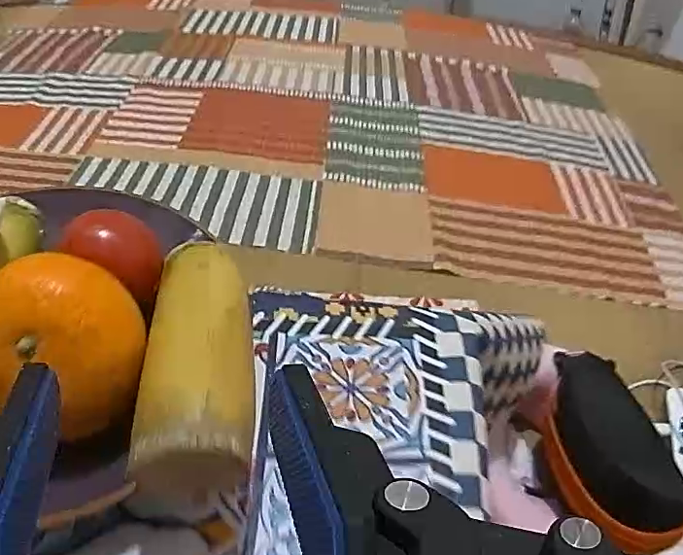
Prompt: I'm checking: the spot at pixel (182, 183) further than 30cm from the camera? True or false?
Response: True.

Prompt: ok so the spot at pixel (316, 18) and the spot at pixel (5, 306), which one is further away from the camera in this shot
Response: The spot at pixel (316, 18).

Prompt: How far away from the viewer does the spot at pixel (365, 136) sit?
Response: 76.7cm.

Prompt: how far away is the spot at pixel (237, 439) from the camera in this shot
Response: 15.5cm.

Prompt: How far away from the viewer does the spot at pixel (665, 197) sit?
Response: 76.4cm.

